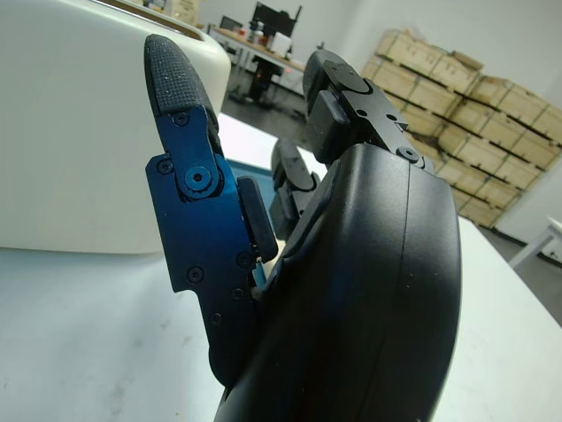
Input: Is the surface at 208,43 less than 0.062 metres from the camera? Yes or no?
Output: No.
Input: Tell me which of the surface at 154,276 and the surface at 508,42 sits nearer to the lens. Use a full sentence.
Output: Of the two, the surface at 154,276 and the surface at 508,42, the one nearest the camera is the surface at 154,276.
Input: How much further from the camera does the surface at 177,363 appear to be than the surface at 141,398? Use a full sentence.
Output: The range offset of the surface at 177,363 beyond the surface at 141,398 is 0.023 metres.
Input: Checking: how far is the surface at 538,52 from my camera right now? Use a full sentence.
Output: The camera sees the surface at 538,52 at a depth of 2.711 metres.
Input: Tell me the distance between the camera and the surface at 258,19. Use a full sentence.
Output: The z-distance from the camera to the surface at 258,19 is 3.257 metres.
